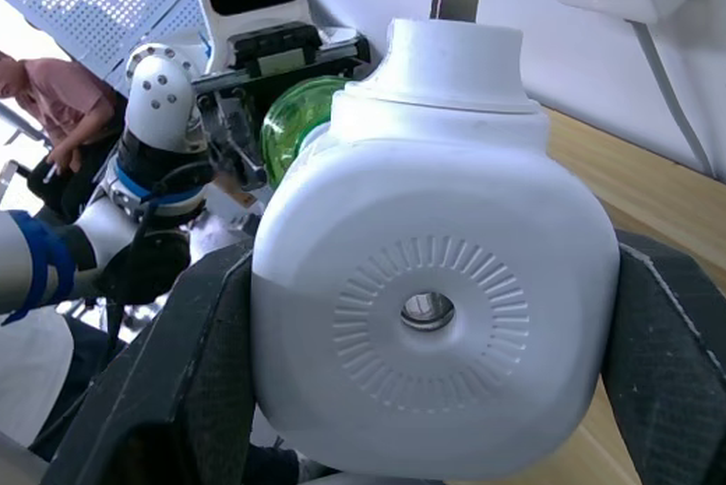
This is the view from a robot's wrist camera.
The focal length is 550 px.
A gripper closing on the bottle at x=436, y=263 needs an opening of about 0.06 m.
